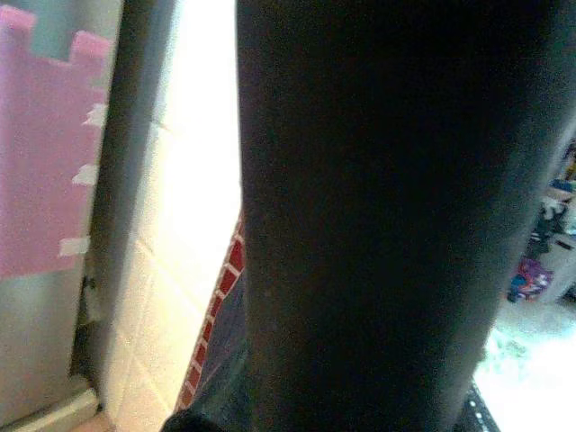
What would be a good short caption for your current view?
Dark object blocking a bright room

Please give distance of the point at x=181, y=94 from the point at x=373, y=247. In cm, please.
66.0 cm

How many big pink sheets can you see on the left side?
One

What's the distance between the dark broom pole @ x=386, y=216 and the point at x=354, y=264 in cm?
1.0 cm

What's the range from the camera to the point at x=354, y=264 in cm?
6.1 cm

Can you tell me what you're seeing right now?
A thick, dark, blurry upright shape blocks much of my view, with pink paper taped up on the left, pale tiles with a red brick-patterned edge behind it, and a bright, cluttered area on the right.

